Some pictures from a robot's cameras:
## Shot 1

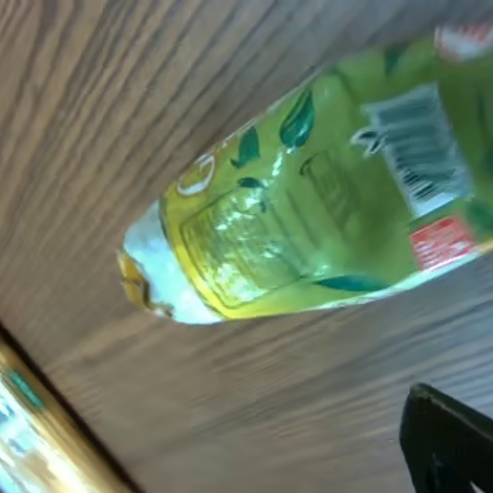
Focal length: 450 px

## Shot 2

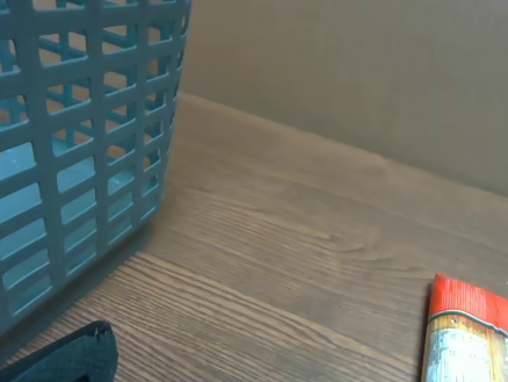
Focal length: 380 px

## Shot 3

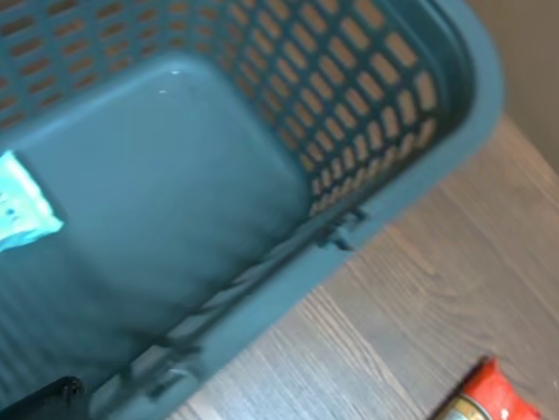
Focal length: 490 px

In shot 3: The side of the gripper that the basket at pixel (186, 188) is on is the left.
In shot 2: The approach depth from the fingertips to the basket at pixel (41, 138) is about 0.103 meters.
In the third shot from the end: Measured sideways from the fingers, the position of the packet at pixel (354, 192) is 0.045 meters to the right.
